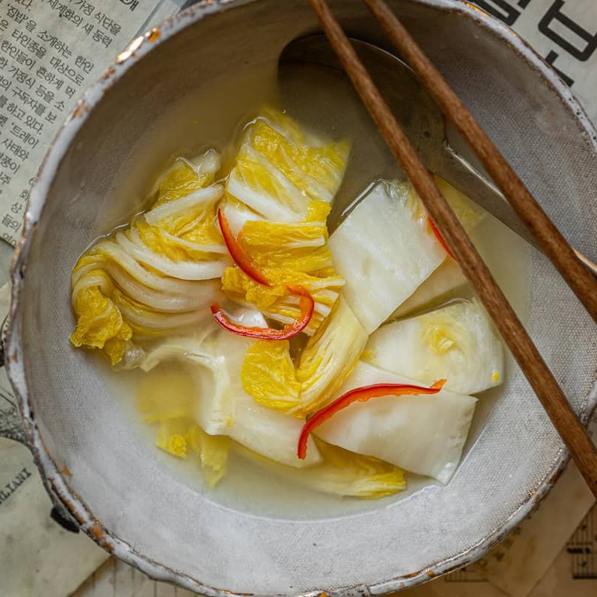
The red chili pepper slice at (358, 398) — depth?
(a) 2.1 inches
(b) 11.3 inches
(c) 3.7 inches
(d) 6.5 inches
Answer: b
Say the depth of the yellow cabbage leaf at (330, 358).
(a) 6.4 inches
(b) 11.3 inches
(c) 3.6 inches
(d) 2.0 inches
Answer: b
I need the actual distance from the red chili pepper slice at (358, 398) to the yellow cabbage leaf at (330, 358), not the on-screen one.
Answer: 0.5 inches
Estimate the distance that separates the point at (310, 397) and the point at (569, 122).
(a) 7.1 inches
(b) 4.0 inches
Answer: b
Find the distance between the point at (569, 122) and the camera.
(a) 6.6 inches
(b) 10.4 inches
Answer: b
